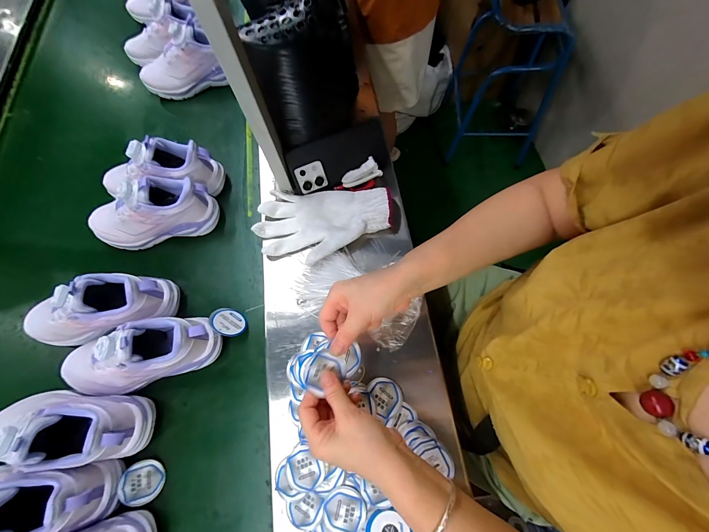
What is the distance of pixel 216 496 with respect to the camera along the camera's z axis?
39.2 centimetres

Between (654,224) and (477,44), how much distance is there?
1.448 m

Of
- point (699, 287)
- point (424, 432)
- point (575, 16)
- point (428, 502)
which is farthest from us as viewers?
point (575, 16)

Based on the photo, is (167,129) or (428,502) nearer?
(428,502)

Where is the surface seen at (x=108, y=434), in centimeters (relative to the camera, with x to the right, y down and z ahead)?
(-27.8, 19.0, 33.9)

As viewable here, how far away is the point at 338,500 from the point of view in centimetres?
35.0

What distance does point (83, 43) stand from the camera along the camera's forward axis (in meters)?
0.751

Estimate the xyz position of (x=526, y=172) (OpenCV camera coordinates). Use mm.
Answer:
(840, -457, 1464)

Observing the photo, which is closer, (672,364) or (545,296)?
(672,364)

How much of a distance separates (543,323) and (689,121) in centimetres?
16.7

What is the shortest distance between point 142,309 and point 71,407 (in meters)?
0.131

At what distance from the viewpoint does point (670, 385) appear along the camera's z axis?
7.45 inches

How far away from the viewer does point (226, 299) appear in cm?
47.9

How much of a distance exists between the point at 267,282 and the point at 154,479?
0.959ft

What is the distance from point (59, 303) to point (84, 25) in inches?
32.42

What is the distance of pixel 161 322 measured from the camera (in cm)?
39.5

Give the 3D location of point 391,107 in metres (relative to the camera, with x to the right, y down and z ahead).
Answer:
(0.117, -0.498, 0.947)

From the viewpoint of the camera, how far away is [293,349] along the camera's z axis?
1.382 ft

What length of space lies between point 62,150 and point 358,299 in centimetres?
72.0

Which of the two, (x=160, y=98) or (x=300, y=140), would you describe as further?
(x=160, y=98)

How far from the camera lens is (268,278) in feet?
1.538

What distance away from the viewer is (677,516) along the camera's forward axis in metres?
0.165

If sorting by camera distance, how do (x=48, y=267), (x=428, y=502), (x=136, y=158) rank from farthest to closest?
1. (x=48, y=267)
2. (x=136, y=158)
3. (x=428, y=502)
